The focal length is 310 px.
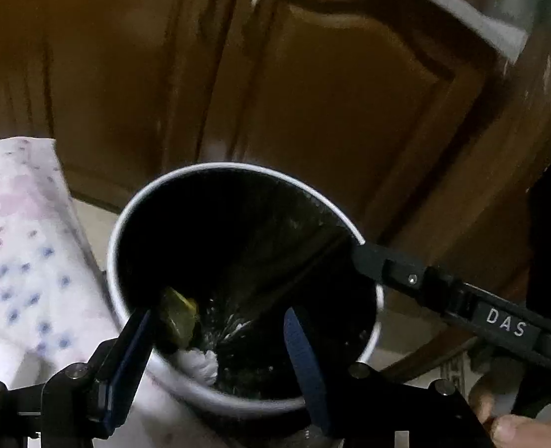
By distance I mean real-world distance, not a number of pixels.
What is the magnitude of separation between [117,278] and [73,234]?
0.088m

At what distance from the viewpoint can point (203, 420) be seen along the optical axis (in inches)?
5.89

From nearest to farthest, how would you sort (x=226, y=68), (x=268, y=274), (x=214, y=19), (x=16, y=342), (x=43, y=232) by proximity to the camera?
(x=16, y=342) < (x=43, y=232) < (x=268, y=274) < (x=214, y=19) < (x=226, y=68)

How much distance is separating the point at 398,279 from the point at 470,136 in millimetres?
560

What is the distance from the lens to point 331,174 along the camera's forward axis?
611mm

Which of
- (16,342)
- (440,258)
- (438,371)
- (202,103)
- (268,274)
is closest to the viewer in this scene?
(16,342)

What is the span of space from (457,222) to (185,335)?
0.555 meters

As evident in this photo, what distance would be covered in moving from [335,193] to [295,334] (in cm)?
56.2

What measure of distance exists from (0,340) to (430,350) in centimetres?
55.4

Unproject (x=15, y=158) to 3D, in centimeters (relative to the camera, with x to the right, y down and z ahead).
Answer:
(-24.8, -6.9, 21.5)

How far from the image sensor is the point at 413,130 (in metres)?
0.516

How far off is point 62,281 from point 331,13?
19.54 inches

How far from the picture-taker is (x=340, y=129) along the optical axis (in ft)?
1.771

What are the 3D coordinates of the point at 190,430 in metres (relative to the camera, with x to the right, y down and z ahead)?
(-0.042, 0.115, 0.138)

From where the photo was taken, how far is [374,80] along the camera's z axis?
46.7 centimetres

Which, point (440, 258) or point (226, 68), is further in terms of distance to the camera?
point (440, 258)

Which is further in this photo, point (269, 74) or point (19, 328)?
point (269, 74)

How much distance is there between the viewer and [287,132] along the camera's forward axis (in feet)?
1.831

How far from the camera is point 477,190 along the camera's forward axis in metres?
0.513

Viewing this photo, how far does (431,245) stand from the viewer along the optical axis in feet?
2.041

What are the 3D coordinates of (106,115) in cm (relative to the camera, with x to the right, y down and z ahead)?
(-35.0, -23.9, 55.5)

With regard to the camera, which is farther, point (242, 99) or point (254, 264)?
point (242, 99)

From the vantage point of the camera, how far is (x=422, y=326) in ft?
3.043
